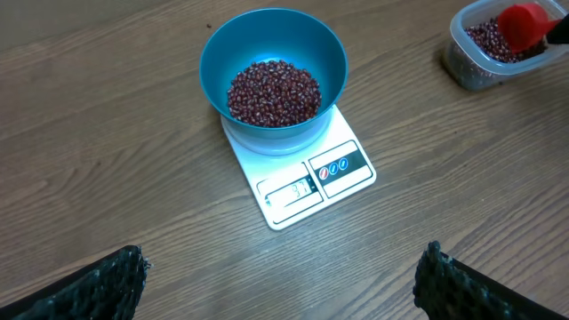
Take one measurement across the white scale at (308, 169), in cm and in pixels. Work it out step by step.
Real size ≈ 15.1 cm
Edges: (246, 175), (350, 127)
Size in the image = sqrt((350 - 246)^2 + (175 - 127)^2) = 115 px
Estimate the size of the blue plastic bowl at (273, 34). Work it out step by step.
Real size ≈ 16.2 cm
Edges: (222, 24), (323, 113)
Size in the image = sqrt((323 - 222)^2 + (113 - 24)^2) = 135 px
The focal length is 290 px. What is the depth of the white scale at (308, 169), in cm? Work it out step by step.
Distance = focal length * real size / size in the image = 290 * 15.1 / 115 = 38.1 cm
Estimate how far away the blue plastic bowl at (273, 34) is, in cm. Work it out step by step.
Distance = focal length * real size / size in the image = 290 * 16.2 / 135 = 34.8 cm
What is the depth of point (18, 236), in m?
0.35
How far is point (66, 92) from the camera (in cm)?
43.2
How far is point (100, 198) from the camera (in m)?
0.37
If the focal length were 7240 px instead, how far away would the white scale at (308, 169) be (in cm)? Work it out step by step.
Distance = focal length * real size / size in the image = 7240 * 15.1 / 115 = 950.6 cm
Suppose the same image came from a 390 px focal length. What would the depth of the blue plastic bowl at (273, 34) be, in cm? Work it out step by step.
Distance = focal length * real size / size in the image = 390 * 16.2 / 135 = 46.8 cm
